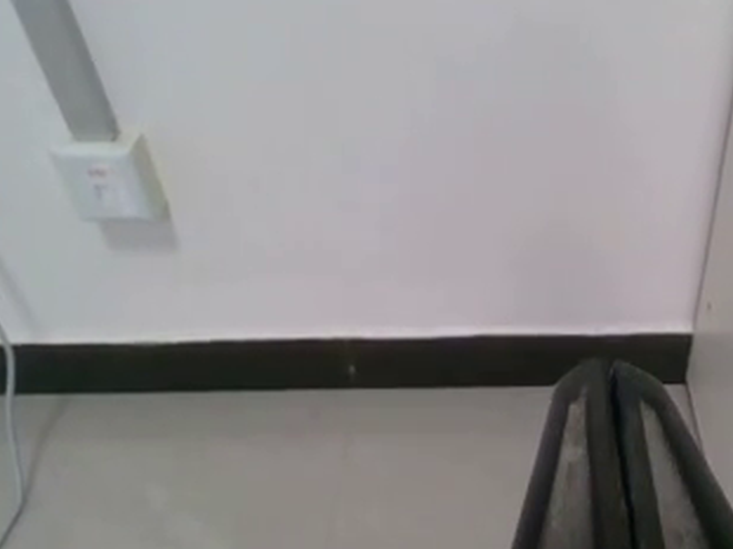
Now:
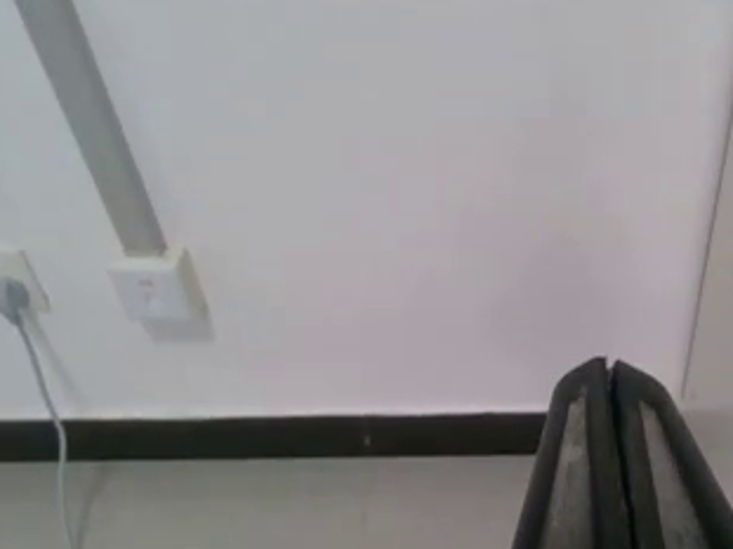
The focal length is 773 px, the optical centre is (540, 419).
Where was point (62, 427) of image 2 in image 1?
[12, 353]
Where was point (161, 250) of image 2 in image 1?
[113, 134]
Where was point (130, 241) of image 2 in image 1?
[77, 121]
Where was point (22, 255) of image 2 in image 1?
out of view
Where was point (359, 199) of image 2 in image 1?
[336, 72]
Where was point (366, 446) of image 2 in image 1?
[349, 376]
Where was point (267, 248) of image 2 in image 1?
[234, 134]
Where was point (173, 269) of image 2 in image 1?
[127, 156]
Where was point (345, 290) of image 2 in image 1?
[322, 187]
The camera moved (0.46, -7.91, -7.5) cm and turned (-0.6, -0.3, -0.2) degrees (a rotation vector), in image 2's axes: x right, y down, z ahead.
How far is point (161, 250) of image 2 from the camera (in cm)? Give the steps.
Match in image 1: (113, 134)
Lens distortion: small
Without the rotation = (113, 134) rotated by (0.6, 0.3, 0.2) degrees = (118, 124)
Parallax in y = 124 − 250 = -126 px
Pixels from centre = 124 − 419 = -295 px
Depth = (focal length × move down − pixels from centre × move ahead) / parallax = (773 × (-7.91) − (-295) × (-7.5)) / (-126) = (-6114.43 − 2212.5) / (-126) = -8326.93 / (-126) = 66.1 cm
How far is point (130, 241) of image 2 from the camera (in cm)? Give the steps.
Match in image 1: (77, 121)
Lens distortion: small
Without the rotation = (77, 121) rotated by (0.6, 0.3, 0.2) degrees = (82, 111)
Parallax in y = 111 − 241 = -130 px
Pixels from centre = 111 − 419 = -308 px
Depth = (focal length × move down − pixels from centre × move ahead) / parallax = (773 × (-7.91) − (-308) × (-7.5)) / (-130) = (-6114.43 − 2310) / (-130) = -8424.43 / (-130) = 64.8 cm
